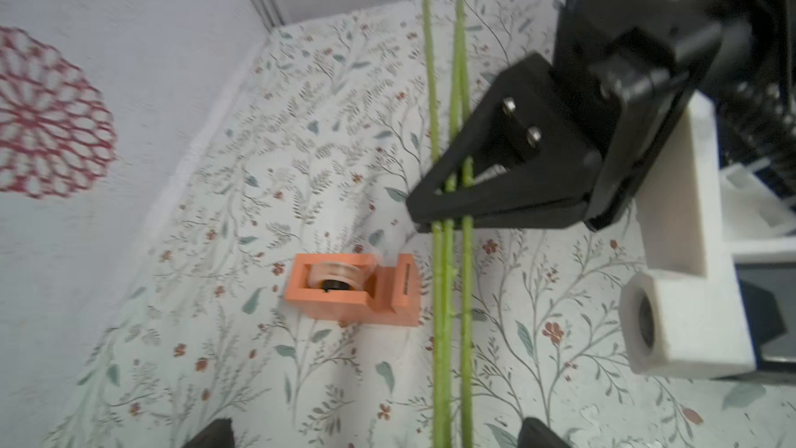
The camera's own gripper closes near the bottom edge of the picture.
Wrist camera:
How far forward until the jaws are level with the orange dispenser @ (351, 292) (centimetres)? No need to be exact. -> 15 cm
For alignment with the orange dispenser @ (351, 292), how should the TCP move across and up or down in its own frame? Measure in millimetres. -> 26 mm left, 42 mm down
